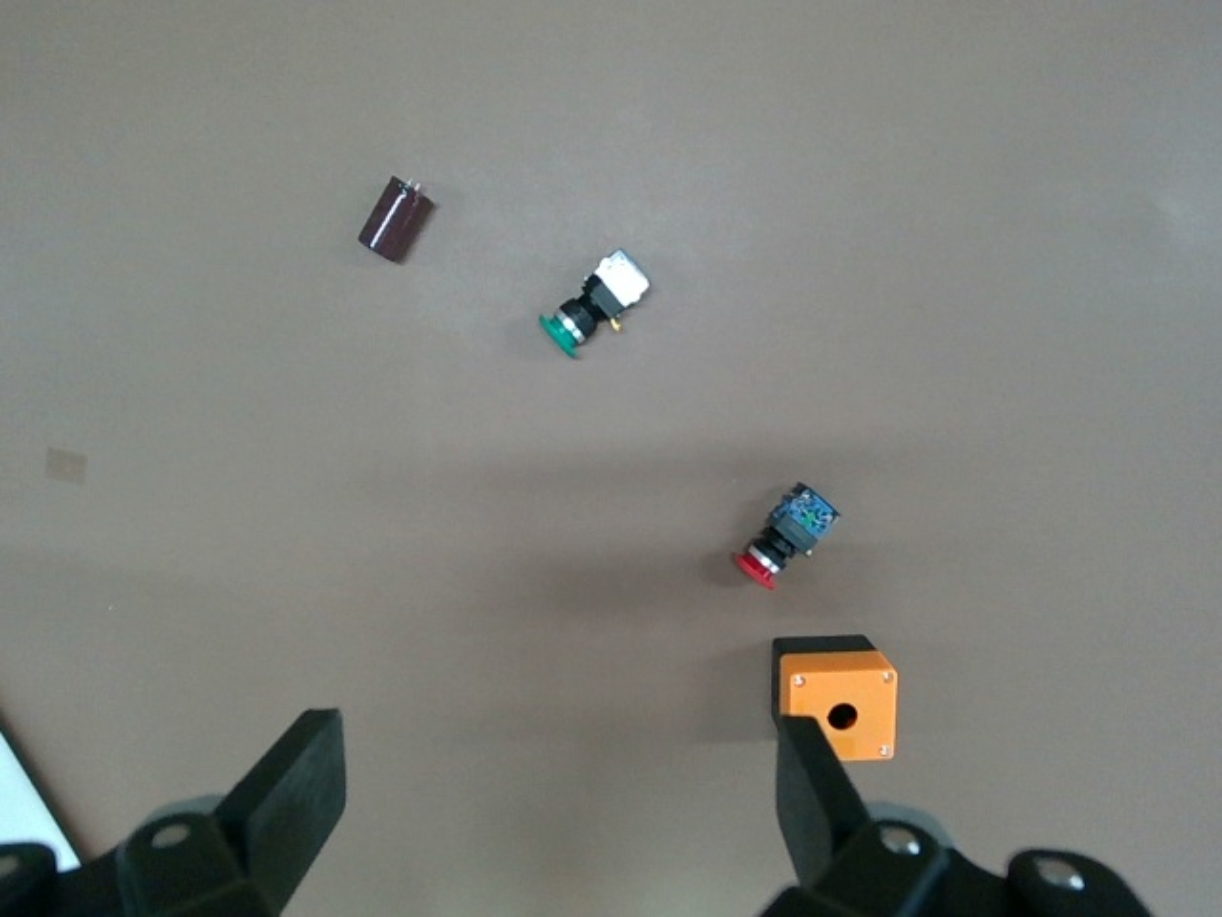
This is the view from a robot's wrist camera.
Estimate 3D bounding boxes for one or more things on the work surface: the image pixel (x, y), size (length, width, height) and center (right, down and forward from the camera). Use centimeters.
1. dark brown capacitor: [401, 209]; [5.3, 3.0, 2.6]; [-14.9, -16.8, 51.9] cm

